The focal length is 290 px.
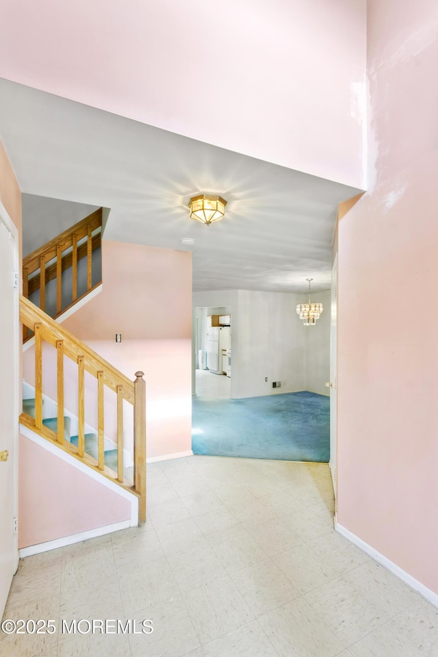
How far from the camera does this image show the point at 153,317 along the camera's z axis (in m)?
3.49

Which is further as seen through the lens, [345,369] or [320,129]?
[345,369]

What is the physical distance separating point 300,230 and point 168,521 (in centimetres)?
282

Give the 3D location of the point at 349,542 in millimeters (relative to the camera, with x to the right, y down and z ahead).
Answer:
(940, 1542, 2121)

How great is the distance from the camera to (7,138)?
5.00 ft

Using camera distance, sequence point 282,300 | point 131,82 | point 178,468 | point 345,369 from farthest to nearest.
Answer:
point 282,300
point 178,468
point 345,369
point 131,82

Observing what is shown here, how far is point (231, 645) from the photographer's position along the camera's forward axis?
1.41 metres

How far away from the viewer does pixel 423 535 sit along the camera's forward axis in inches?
66.8

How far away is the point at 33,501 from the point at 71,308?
1.79 metres

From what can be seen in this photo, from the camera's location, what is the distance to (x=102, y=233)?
10.0 feet

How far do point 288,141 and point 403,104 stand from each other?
75 cm

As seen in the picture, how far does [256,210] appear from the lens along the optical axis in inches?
93.6

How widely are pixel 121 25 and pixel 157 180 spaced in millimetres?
715

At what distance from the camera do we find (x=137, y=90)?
4.54 ft

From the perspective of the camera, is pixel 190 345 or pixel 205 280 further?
pixel 205 280

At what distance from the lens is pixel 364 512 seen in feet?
6.73

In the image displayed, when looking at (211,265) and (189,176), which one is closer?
(189,176)

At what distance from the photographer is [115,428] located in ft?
10.7

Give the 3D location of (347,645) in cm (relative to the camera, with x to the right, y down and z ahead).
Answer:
(61, 152, 141)

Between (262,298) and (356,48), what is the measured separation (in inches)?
208

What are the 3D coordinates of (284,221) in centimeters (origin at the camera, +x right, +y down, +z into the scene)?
(58, -95, 262)

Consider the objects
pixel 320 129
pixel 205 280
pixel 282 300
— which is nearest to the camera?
pixel 320 129

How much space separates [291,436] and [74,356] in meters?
3.30
